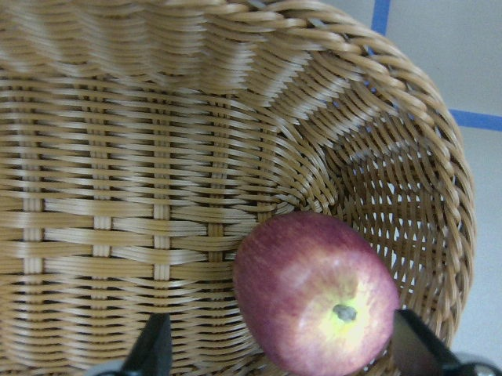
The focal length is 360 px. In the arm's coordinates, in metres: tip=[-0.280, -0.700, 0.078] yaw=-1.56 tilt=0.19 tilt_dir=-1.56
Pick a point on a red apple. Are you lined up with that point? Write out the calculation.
Red apple: pixel (316, 293)
Spot straight below the gripper: (279, 319)
Offset right in the image ≈ 0.014 m
Offset up in the image ≈ 0.013 m
Image right, in the arm's axes = (cos(yaw), sin(yaw)) = (cos(-1.56), sin(-1.56)) = (0.011, -1.000)
Image up, in the arm's axes = (-sin(yaw), cos(yaw)) = (1.000, 0.011)
Move = offset right * image right + offset up * image up = 0.014 * (0.011, -1.000) + 0.013 * (1.000, 0.011) = (0.013, -0.014) m
Target = tip + move = (-0.280, -0.700) + (0.013, -0.014) = (-0.267, -0.714) m
Distance to move = sqrt(0.013^2 + (-0.014)^2) = 0.019 m
Lined up (within 0.02 m)? 0.019 < 0.02, so yes
